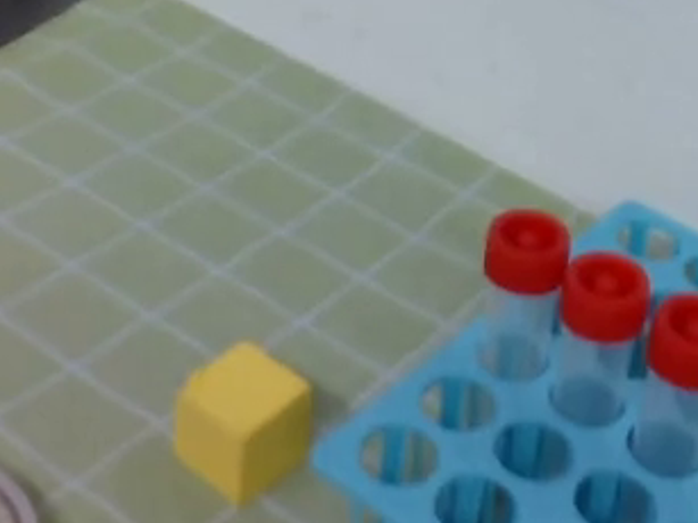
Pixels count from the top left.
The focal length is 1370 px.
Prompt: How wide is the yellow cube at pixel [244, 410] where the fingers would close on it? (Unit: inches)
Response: 2.2

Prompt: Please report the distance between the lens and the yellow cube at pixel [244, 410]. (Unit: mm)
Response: 518

